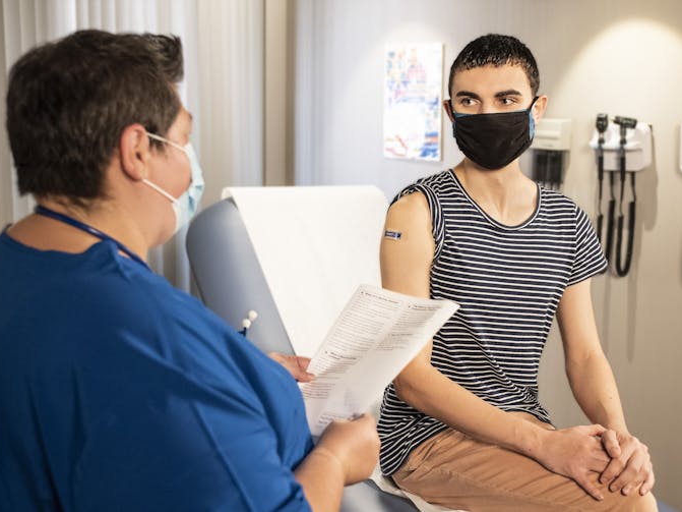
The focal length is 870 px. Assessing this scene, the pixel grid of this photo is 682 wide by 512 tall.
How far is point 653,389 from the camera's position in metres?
2.58

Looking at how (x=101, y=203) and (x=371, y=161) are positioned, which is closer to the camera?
(x=101, y=203)

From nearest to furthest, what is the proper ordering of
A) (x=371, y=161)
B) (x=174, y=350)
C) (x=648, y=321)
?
(x=174, y=350) < (x=648, y=321) < (x=371, y=161)

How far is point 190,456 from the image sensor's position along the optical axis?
0.83m

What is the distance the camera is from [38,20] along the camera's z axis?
115 inches

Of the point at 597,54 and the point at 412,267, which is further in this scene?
the point at 597,54

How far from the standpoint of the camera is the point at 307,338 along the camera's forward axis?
2095 millimetres

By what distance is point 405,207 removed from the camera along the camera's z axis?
1593mm

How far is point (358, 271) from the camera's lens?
7.56ft

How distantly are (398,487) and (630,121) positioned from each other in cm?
138

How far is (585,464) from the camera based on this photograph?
4.70 ft

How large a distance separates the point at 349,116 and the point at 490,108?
203 cm

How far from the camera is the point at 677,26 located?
2.39m

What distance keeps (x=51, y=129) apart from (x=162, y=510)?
15.1 inches

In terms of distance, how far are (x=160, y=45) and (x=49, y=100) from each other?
5.4 inches

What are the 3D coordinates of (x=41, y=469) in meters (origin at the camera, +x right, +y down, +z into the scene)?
(-0.29, 0.20, 0.83)

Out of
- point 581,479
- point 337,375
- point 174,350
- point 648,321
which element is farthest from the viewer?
point 648,321

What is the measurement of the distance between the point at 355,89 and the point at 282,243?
156 cm

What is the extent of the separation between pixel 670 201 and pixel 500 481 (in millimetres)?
1285

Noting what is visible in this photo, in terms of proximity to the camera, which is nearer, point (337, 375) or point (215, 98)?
point (337, 375)

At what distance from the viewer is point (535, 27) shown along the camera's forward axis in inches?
109

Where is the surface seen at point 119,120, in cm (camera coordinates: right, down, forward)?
(-22, -13, 87)

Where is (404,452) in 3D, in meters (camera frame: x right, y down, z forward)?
(0.12, 0.36, 1.60)
